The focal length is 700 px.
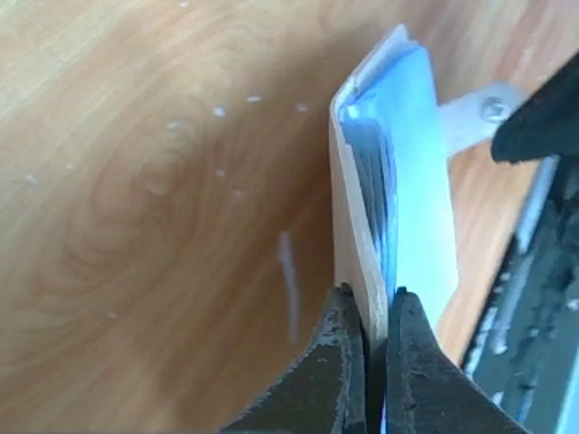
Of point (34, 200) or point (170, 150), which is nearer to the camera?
point (34, 200)

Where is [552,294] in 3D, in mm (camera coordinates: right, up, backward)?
(151, -45, -384)

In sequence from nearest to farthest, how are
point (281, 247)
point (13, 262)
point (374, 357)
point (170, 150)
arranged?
point (374, 357), point (13, 262), point (170, 150), point (281, 247)

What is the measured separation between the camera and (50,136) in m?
0.153

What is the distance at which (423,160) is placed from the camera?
8.91 inches

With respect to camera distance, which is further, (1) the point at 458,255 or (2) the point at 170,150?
(1) the point at 458,255

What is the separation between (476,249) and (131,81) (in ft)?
0.641

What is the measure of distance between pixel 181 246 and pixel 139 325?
22mm

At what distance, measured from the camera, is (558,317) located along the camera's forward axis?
390 mm

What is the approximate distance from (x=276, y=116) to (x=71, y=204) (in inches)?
2.80

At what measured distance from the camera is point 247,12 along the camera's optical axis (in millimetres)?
198

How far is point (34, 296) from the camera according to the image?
0.492 feet

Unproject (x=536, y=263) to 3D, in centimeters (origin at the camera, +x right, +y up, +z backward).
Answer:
(13.5, -2.6, -36.8)

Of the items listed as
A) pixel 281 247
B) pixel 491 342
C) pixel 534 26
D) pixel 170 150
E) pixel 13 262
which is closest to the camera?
pixel 13 262

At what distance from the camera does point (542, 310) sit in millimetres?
374

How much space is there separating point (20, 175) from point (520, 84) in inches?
10.89

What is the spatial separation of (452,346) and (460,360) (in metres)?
0.012

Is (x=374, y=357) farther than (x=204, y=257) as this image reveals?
No

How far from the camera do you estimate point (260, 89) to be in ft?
0.662

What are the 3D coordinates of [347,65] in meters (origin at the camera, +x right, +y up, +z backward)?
(0.020, 0.051, -0.235)

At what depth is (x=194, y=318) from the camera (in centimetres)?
18.3

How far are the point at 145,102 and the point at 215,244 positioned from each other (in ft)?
0.134

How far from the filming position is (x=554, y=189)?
15.30 inches
